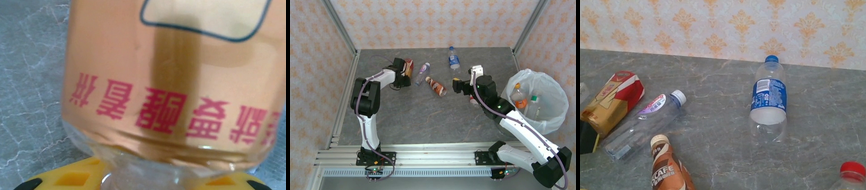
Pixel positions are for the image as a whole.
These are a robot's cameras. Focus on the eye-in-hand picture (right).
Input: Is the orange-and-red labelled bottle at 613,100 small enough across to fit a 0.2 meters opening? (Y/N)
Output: Y.
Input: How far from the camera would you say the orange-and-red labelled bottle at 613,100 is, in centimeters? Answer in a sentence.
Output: Seen from the camera, the orange-and-red labelled bottle at 613,100 lies at a depth of 46.7 centimeters.
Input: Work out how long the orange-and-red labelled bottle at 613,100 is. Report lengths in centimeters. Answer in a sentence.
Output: Taking its longest dimension, the orange-and-red labelled bottle at 613,100 measures about 13.7 centimeters.
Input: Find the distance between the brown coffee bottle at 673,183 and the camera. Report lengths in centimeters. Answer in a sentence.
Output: The camera is separated from the brown coffee bottle at 673,183 by 33.3 centimeters.
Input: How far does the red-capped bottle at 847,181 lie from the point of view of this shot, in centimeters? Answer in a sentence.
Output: The red-capped bottle at 847,181 lies at roughly 33.4 centimeters from the camera.
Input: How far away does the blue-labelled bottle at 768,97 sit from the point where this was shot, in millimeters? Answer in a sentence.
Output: In this image, the depth of the blue-labelled bottle at 768,97 is roughly 431 millimeters.
